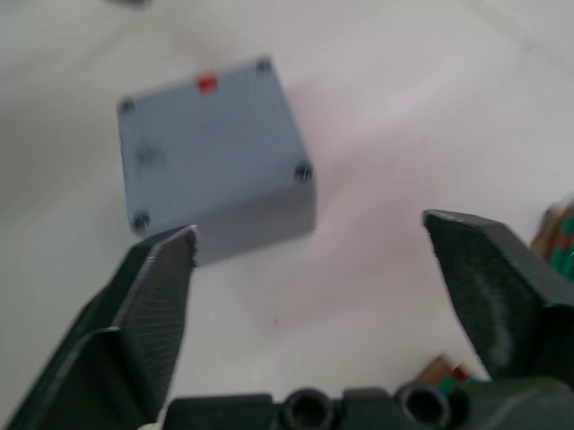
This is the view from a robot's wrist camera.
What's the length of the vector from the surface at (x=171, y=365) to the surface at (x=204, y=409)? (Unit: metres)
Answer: 0.03 metres
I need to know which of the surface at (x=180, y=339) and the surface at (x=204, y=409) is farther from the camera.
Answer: the surface at (x=180, y=339)
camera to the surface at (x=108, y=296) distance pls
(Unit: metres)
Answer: 0.07 metres
